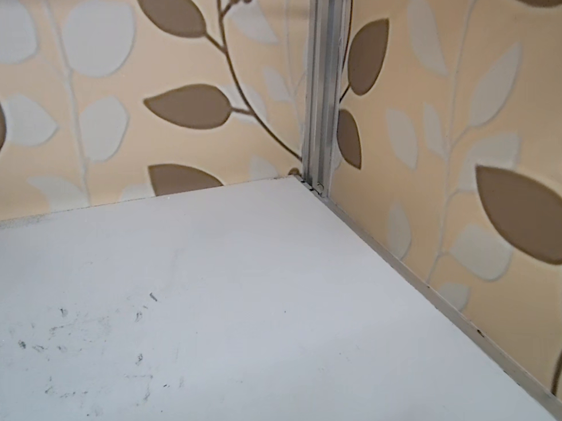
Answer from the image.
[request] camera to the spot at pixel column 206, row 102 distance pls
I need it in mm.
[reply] approximately 517mm
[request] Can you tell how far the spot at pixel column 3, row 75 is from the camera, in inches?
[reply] approximately 16.7in
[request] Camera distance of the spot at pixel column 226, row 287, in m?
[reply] approximately 0.357m
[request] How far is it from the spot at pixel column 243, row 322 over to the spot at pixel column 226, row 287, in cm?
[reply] approximately 4.9cm
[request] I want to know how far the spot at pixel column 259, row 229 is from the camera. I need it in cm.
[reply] approximately 45.4cm
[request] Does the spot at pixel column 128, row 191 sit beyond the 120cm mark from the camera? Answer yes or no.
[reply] no
